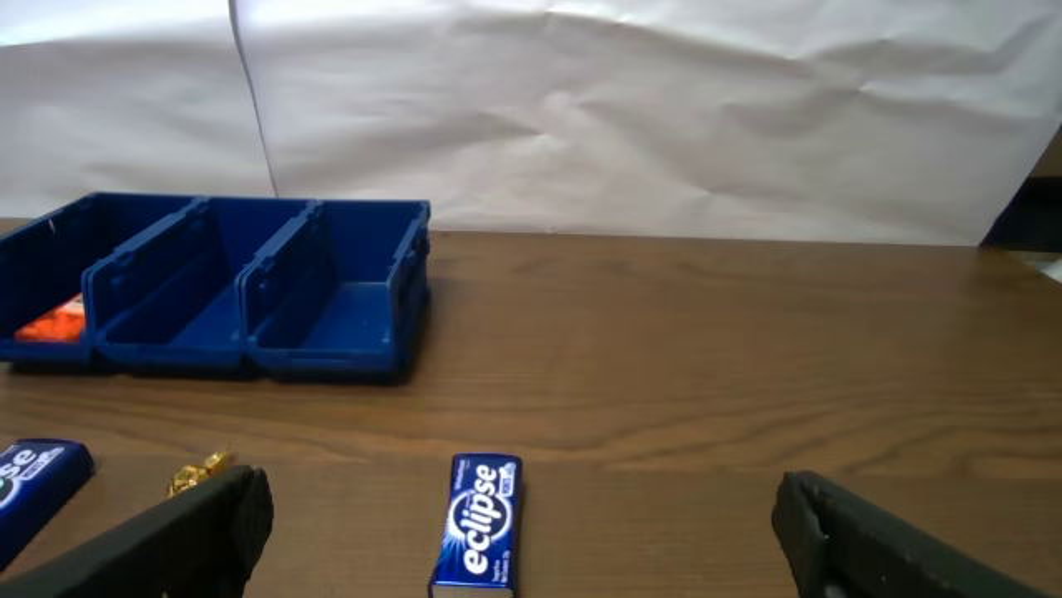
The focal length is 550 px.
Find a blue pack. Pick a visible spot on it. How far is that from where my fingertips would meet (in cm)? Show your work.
Where the fingertips would meet: at (529, 471), depth ≈ 9.9 cm
Blue pack: at (477, 557), depth ≈ 24.0 cm
Ahead = object depth − fingertip depth = 24.0 − 9.9 = 14.1 cm
Right of the fingertips ≈ -2.3 cm
Down from the fingertips ≈ 8.1 cm
Distance = √(ahead² + right² + down²) = √(14.1² + (-2.3)² + 8.1²) = 16.4 cm
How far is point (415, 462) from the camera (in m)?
0.320
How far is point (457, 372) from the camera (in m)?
0.395
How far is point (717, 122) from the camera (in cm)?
54.3
